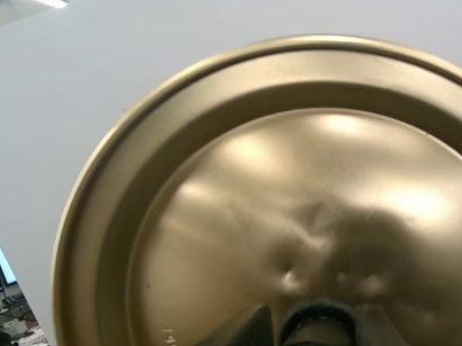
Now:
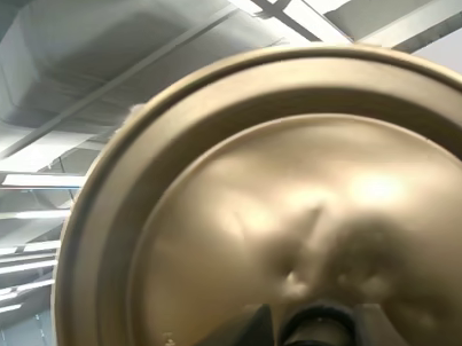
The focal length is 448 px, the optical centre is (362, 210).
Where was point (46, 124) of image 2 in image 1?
out of view
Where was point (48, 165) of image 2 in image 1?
out of view
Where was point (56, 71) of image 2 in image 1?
out of view
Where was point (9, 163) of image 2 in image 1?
out of view
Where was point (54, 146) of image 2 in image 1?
out of view
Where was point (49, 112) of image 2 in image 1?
out of view
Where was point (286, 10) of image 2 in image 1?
out of view
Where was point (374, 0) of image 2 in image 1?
out of view
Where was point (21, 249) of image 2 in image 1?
out of view
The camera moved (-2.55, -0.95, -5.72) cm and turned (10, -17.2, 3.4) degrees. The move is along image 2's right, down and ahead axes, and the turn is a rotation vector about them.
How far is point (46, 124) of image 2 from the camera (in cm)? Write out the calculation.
Same point in image 1: out of view, so can't triangulate
Depth ≈ 361.1 cm
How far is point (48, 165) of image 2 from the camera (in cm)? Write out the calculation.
Same point in image 1: out of view, so can't triangulate
Depth ≈ 434.8 cm
